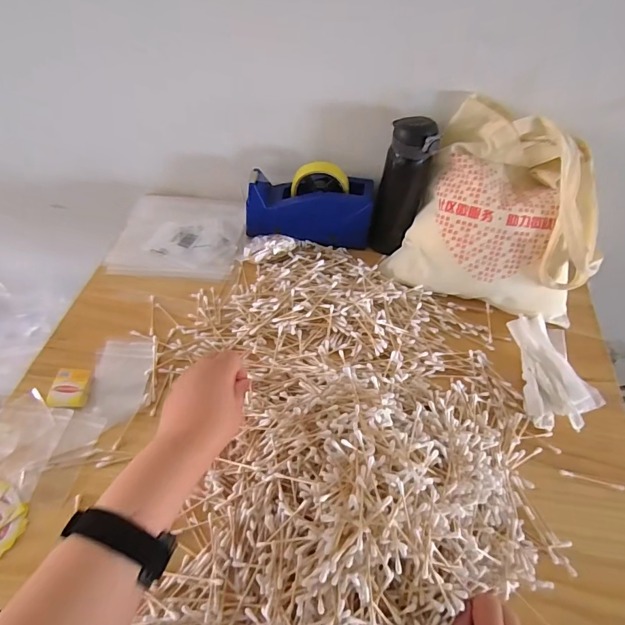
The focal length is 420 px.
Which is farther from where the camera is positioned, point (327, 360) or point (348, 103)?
point (348, 103)

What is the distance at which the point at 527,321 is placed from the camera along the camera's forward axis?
604 millimetres

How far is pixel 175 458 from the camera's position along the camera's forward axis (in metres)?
0.333

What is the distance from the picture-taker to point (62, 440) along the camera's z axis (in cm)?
47.5

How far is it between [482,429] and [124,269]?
1.835 ft

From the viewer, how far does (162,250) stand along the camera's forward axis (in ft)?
2.217

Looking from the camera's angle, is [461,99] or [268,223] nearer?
[461,99]

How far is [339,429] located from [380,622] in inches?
6.52

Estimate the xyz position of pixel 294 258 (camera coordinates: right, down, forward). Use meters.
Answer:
(-0.028, -0.084, 0.646)

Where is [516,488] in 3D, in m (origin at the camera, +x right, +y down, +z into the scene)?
(0.232, 0.200, 0.471)

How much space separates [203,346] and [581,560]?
0.509 meters

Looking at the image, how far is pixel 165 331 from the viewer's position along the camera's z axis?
0.579m

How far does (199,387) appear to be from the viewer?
1.226 feet

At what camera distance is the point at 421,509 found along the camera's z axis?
0.383 meters

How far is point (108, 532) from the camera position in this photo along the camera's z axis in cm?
30.7

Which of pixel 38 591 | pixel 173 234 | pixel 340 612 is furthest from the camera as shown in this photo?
pixel 173 234

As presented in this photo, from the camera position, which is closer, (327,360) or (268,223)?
(327,360)

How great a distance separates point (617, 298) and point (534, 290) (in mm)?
468

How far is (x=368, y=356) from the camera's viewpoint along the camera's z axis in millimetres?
563

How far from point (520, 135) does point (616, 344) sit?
23.93 inches

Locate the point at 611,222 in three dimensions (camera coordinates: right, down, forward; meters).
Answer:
(0.663, -0.198, 0.919)

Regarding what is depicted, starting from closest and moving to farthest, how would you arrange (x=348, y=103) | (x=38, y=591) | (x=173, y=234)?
(x=38, y=591)
(x=348, y=103)
(x=173, y=234)

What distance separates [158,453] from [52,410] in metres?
0.257
